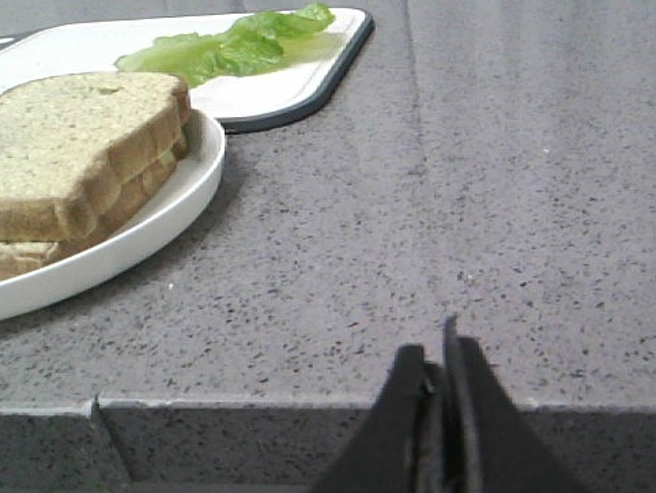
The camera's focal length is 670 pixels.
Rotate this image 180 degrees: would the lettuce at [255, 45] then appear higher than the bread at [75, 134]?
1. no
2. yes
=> 1
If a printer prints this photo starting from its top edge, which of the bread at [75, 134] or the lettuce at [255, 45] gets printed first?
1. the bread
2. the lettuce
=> 2
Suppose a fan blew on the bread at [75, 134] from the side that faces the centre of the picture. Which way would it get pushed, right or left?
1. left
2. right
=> 1
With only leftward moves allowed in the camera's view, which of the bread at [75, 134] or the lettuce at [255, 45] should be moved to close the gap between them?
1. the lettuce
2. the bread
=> 1
